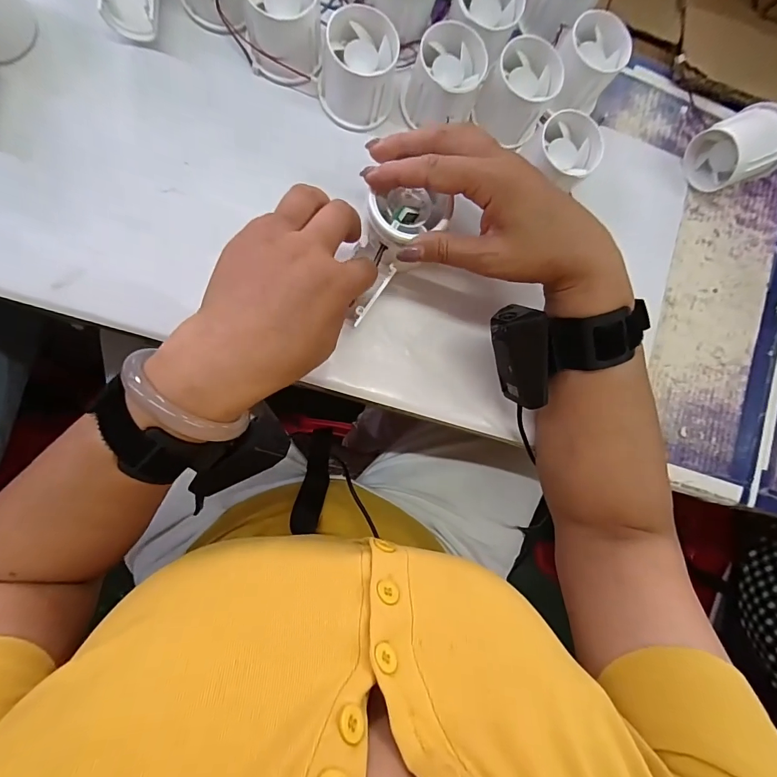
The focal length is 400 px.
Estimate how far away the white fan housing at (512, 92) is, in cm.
31.9
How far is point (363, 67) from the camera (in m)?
0.28
